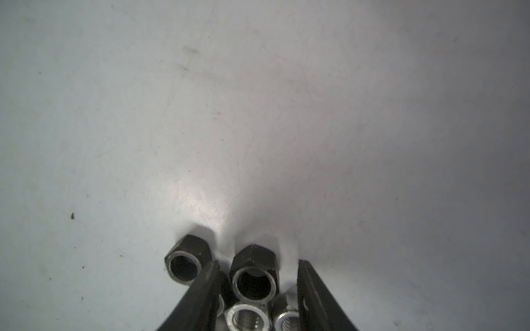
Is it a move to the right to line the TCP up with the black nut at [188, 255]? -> No.
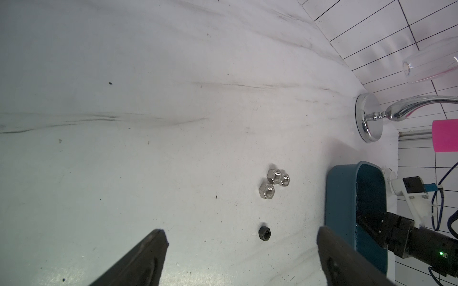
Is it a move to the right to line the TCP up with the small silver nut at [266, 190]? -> Yes.
